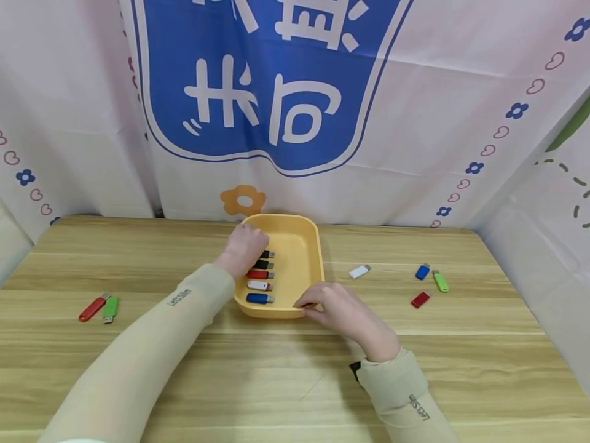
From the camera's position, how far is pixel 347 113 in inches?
20.80

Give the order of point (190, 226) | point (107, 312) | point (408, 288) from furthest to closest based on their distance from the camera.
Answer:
point (190, 226) > point (408, 288) > point (107, 312)

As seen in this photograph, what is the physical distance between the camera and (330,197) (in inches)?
26.74

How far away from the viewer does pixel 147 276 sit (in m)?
0.567

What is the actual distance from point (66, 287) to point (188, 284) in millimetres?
311

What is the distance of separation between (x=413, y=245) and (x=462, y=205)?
0.164 meters

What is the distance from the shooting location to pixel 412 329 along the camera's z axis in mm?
540

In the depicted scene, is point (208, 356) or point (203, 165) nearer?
point (208, 356)

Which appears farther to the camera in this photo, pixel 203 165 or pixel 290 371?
pixel 203 165

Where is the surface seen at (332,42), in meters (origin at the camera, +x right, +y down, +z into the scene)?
(0.056, -0.294, 0.439)

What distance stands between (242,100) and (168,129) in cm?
13.9

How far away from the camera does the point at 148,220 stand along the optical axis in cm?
67.3

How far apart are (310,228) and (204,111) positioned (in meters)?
0.322

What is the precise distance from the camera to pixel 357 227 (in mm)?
746

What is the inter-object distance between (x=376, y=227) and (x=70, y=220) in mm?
712

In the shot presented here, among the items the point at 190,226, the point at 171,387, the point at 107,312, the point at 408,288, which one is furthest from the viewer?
the point at 190,226

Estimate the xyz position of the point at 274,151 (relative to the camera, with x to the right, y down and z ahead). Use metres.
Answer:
(-0.041, -0.153, 0.583)

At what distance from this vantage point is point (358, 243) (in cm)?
69.6

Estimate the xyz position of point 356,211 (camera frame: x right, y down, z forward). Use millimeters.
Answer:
(150, -26, 721)

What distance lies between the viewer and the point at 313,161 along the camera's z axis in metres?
0.606

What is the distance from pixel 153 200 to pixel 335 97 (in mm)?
469

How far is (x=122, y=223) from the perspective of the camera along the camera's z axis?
0.658 m
